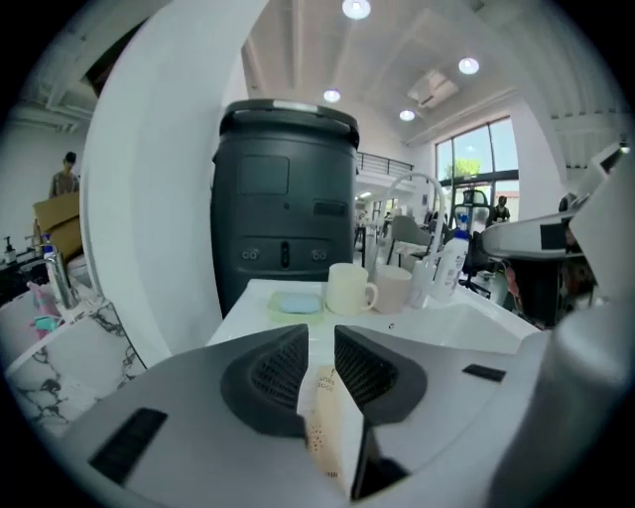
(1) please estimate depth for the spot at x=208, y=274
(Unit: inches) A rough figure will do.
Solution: Approximately 15 inches
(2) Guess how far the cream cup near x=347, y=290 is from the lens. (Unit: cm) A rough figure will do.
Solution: Approximately 29 centimetres
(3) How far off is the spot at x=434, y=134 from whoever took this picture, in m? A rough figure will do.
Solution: Approximately 3.90 metres
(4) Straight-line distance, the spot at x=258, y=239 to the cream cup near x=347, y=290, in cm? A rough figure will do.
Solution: Approximately 32 centimetres
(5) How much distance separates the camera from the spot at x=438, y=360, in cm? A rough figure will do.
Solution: Approximately 5 centimetres
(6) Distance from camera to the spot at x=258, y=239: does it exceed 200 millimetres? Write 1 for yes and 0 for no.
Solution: 1
